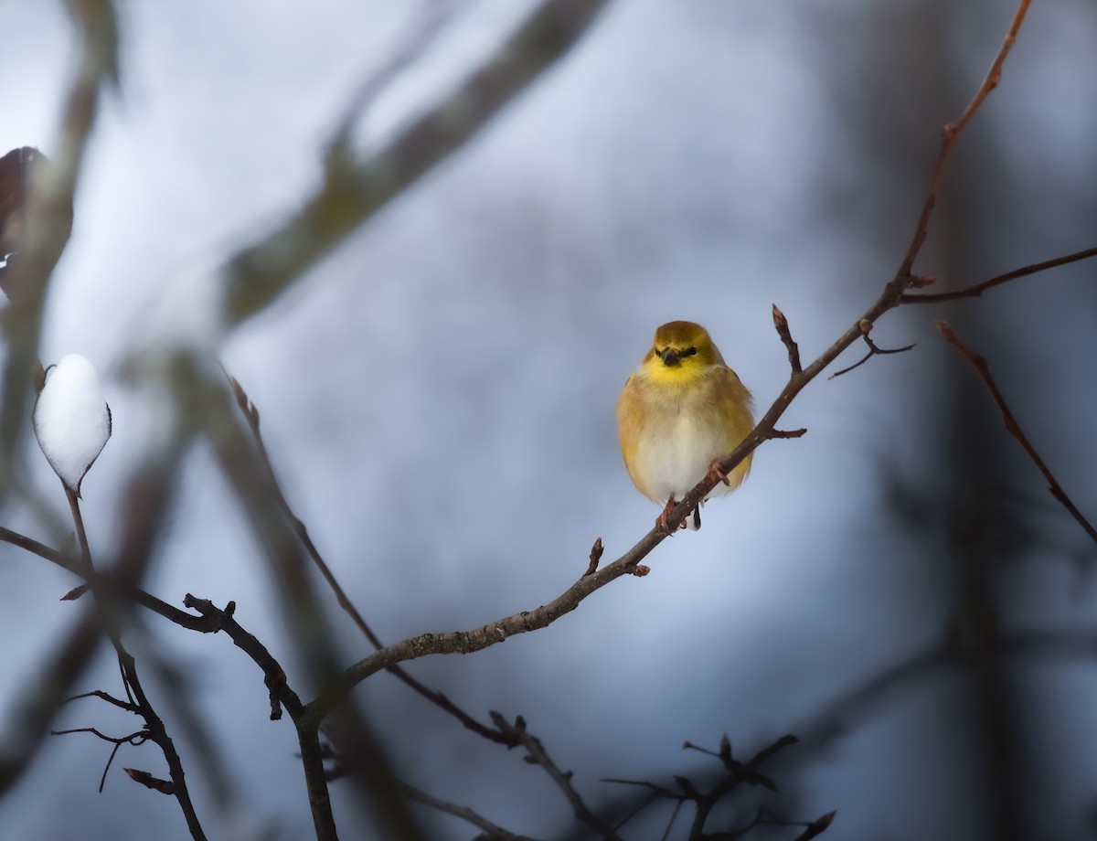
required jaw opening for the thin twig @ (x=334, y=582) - 0.3 centimetres.
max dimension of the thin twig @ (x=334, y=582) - 16.7 centimetres.
